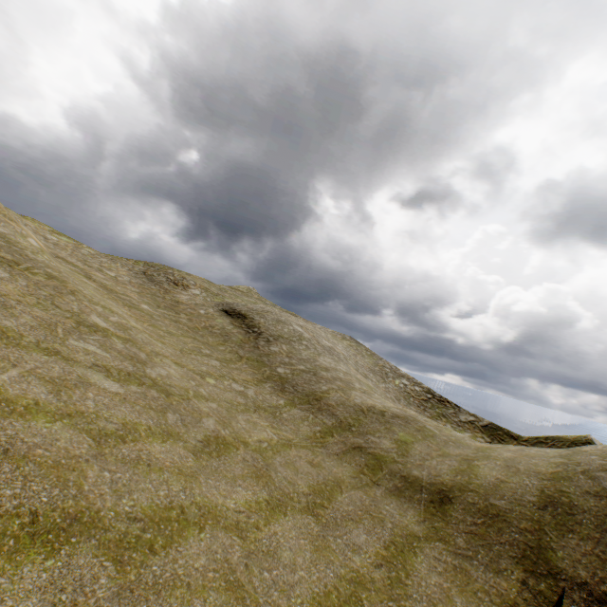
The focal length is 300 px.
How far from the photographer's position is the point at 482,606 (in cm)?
822

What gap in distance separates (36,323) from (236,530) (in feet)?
31.5

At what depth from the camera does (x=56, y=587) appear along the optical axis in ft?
16.2

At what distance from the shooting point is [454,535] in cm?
1021

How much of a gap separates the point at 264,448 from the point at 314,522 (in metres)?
3.72

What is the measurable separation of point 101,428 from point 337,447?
10.6 metres

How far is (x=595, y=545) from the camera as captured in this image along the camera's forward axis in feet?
31.4

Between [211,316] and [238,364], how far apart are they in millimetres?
9709

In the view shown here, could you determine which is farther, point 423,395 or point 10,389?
point 423,395

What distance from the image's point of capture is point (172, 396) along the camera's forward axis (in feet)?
40.6

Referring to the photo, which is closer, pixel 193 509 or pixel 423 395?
pixel 193 509

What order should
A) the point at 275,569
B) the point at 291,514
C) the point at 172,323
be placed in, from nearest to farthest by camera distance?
the point at 275,569
the point at 291,514
the point at 172,323

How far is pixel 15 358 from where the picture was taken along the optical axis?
8.57 metres

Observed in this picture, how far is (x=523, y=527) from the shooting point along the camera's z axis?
1037 centimetres

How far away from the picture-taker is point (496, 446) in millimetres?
17156

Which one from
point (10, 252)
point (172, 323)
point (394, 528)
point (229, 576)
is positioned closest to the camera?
point (229, 576)

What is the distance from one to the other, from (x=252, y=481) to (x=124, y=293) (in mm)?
20913

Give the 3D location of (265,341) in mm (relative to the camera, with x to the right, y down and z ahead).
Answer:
(-3391, 3391, 26797)

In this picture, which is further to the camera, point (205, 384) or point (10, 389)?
point (205, 384)

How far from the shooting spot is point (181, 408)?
39.5ft

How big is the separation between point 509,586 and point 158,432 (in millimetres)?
11361

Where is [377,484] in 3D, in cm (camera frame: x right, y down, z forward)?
(315, 775, 1302)

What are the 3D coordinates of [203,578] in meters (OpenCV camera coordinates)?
(-2.10, 5.76, 6.37)
